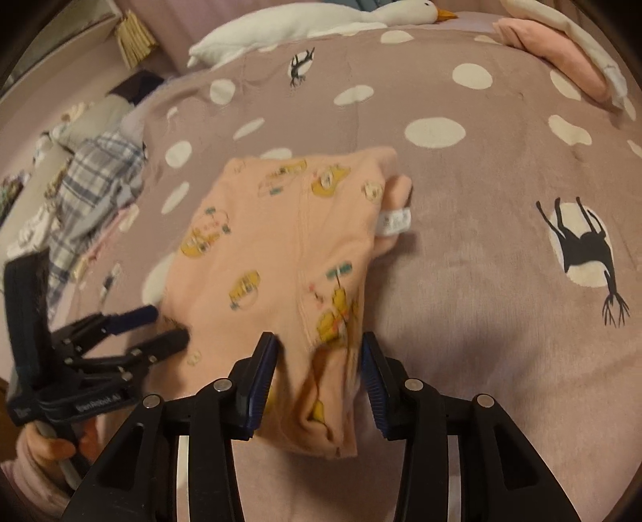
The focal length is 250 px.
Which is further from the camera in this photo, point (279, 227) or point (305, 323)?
point (279, 227)

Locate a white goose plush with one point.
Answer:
(321, 20)

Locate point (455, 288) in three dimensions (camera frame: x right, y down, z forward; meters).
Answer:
(0.075, 0.007, 0.124)

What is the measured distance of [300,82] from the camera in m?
0.377

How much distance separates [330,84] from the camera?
34.7 cm

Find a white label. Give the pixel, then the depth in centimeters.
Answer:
[395, 221], 13.3 centimeters

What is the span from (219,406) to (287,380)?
0.040 meters

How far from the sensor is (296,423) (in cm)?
9.6

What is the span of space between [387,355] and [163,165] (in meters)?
0.597

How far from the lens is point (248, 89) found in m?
0.420

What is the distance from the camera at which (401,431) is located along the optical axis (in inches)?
2.58

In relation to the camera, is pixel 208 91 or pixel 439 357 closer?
pixel 439 357

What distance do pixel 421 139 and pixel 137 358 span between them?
1.007 ft

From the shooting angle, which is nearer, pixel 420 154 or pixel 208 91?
pixel 420 154

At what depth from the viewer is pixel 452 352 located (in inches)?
4.34

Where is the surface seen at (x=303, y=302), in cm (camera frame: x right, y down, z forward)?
(-0.8, 1.1, 10.6)

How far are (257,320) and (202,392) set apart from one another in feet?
0.214

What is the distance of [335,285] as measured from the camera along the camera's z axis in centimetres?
10.0

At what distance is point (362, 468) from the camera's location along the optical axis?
3.75 inches
